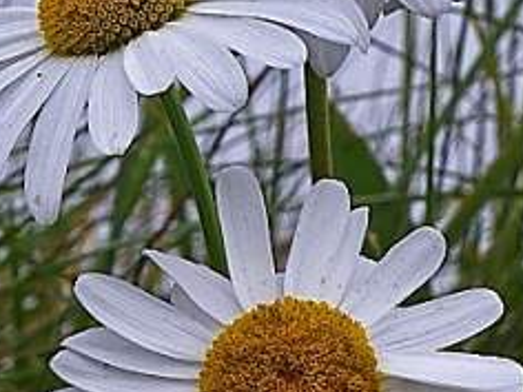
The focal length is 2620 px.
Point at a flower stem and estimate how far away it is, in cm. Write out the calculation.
Position in the image: (196, 178)
Endpoints: (169, 89), (224, 273)
Span in pixels = sqrt((224 - 169)**2 + (273 - 89)**2) = 192 px
Real span ~ 1.9 cm
Depth = focal length * real span / span in pixels = 2620 * 1.9 / 192 = 25.9 cm
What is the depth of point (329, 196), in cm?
26.6
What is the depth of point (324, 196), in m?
0.266
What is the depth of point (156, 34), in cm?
25.7
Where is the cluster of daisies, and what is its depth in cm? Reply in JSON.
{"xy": [249, 337], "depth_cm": 25.8}
